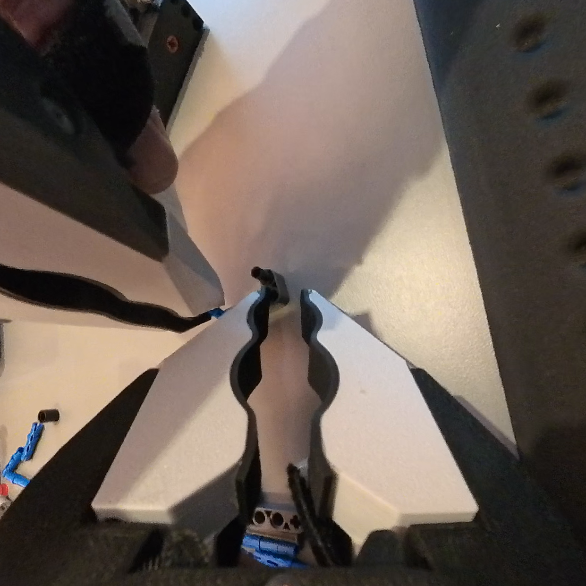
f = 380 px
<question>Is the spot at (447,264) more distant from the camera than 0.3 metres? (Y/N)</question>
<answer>N.</answer>
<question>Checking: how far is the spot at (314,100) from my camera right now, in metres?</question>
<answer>0.172 metres.</answer>
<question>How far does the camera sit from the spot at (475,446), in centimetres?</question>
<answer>7.2 centimetres.</answer>
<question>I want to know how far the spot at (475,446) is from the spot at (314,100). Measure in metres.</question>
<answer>0.152 metres.</answer>
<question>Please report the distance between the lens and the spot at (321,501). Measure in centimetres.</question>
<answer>7.2 centimetres.</answer>
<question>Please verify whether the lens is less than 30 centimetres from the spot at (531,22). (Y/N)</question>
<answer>Y.</answer>
